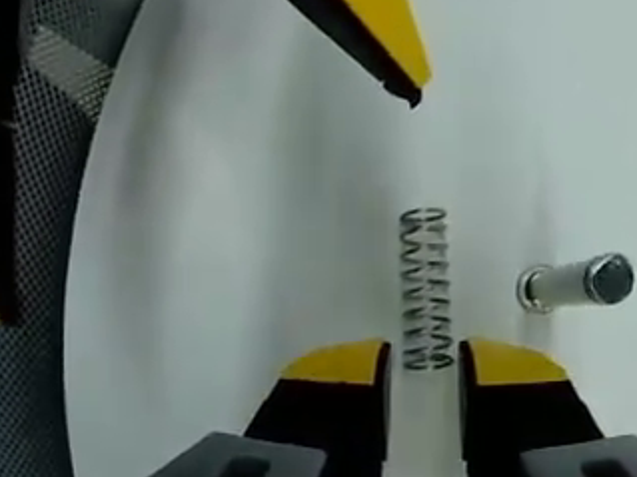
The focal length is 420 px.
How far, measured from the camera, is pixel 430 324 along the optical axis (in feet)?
0.434

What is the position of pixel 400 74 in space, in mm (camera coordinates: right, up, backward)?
(14, 29, -70)

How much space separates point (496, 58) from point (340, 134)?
70 mm

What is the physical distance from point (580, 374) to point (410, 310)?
0.209ft

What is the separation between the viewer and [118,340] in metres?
0.158

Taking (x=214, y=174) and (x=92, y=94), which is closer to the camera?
(x=214, y=174)

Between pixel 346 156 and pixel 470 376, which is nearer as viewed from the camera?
pixel 470 376

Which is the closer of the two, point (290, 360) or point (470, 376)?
point (470, 376)

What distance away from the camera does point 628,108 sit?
129mm

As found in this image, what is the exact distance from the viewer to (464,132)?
0.143m

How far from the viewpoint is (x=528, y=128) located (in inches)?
5.41

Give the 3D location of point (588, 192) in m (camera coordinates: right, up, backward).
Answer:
(0.096, 0.014, -0.129)

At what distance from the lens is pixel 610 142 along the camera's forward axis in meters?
0.129

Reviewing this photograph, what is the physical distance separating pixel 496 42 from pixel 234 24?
0.117m

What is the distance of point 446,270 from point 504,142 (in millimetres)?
52

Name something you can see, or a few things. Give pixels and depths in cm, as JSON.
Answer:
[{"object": "spring", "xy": [430, 284], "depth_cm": 13.5}]

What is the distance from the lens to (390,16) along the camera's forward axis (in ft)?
0.210

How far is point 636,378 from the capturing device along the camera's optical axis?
0.372 feet
